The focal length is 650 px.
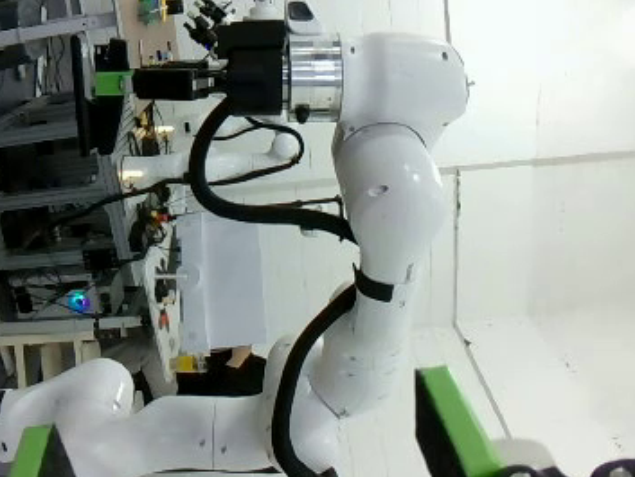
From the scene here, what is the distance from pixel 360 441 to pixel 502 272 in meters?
1.457

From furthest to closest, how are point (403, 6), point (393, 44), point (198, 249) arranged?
point (403, 6)
point (198, 249)
point (393, 44)

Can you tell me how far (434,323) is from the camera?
13.781 feet

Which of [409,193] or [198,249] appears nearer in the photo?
[409,193]

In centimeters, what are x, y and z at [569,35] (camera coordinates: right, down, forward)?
(151.6, -116.7, 354.5)

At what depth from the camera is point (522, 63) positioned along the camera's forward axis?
3.616 meters

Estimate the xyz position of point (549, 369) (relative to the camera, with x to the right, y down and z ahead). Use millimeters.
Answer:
(1382, 761, 3645)

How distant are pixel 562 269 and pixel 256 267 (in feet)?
8.116

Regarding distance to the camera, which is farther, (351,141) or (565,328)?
(565,328)

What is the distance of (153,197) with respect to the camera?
101.02 inches

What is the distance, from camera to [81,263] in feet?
8.006

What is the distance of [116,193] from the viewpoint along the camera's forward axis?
2.345m

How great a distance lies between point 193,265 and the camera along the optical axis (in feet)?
7.901

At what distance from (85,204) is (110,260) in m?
0.249

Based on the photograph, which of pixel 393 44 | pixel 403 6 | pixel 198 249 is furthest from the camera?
pixel 403 6

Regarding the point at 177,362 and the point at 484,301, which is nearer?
the point at 177,362

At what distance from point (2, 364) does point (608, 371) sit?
3203 mm

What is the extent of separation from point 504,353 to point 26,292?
2.762 meters

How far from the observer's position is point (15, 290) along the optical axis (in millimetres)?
2551

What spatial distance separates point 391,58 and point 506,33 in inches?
128.42

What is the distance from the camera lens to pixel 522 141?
3.783m

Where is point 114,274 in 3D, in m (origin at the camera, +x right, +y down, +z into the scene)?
(-0.843, 0.153, 2.626)

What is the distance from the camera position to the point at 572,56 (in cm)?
359.0
